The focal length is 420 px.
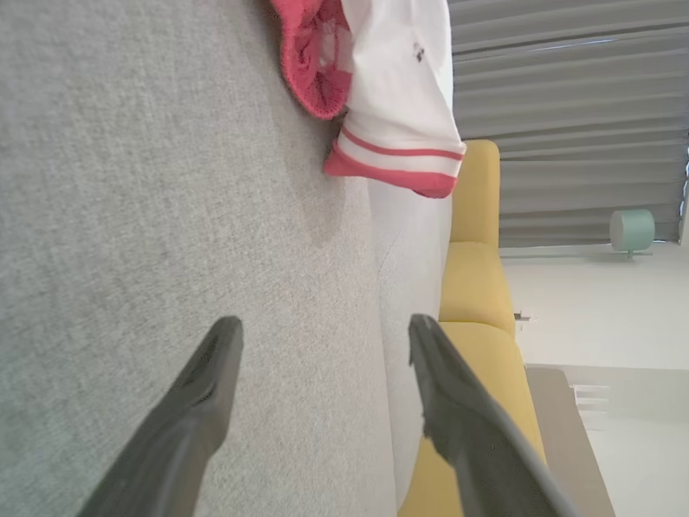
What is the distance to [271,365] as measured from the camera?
7.32 inches

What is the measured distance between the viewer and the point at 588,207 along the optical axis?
357.2 centimetres

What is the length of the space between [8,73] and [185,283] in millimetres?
72

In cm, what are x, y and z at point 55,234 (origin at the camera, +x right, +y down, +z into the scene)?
(-7.0, -0.6, 9.8)

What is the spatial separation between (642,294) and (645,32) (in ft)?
6.310

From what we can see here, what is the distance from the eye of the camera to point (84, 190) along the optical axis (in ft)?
0.346

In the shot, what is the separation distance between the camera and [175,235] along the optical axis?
0.439ft

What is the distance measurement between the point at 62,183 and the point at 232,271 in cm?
7.0

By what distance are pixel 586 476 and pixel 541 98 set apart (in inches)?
115.46

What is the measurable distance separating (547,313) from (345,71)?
2.595 m

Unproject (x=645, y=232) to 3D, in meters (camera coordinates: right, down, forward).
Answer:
(2.046, -0.174, 2.956)

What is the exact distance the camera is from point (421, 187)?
24.8cm

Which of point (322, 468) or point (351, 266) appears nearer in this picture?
point (322, 468)

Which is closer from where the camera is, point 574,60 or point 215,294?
point 215,294

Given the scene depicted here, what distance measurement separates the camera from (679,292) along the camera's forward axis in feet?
8.468

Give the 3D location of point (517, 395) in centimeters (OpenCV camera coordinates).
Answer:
(53.3, 42.3, 129.4)

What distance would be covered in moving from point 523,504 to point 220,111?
15.2 cm

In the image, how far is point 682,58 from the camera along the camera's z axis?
3136mm

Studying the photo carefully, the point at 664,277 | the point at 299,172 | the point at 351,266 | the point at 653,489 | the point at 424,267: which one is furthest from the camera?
the point at 664,277

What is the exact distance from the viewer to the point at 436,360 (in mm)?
86

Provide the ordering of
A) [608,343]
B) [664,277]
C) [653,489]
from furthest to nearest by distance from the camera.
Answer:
1. [664,277]
2. [608,343]
3. [653,489]

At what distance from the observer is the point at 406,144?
231 mm
